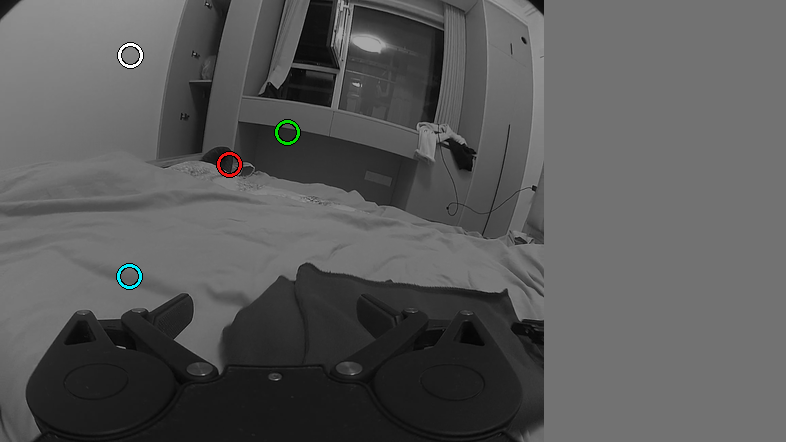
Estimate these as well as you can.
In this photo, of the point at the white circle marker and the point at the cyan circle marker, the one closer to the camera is the point at the cyan circle marker.
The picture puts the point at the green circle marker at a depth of 2.16 metres.
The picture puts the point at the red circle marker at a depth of 1.23 metres.
